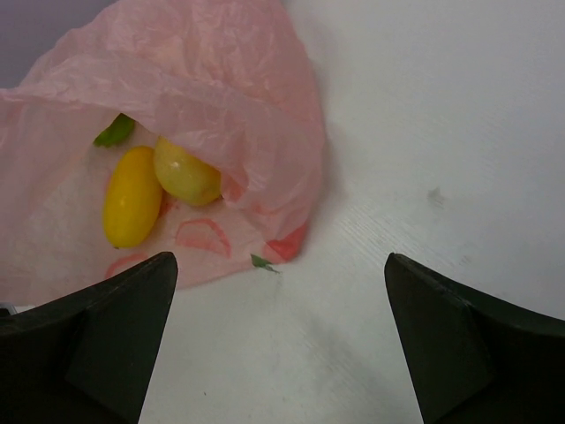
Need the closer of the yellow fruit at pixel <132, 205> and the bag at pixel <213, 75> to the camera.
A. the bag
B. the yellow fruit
A
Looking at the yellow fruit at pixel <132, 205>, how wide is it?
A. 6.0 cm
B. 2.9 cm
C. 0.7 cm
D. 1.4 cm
A
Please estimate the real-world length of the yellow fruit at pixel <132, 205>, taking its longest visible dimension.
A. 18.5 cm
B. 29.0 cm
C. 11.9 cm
C
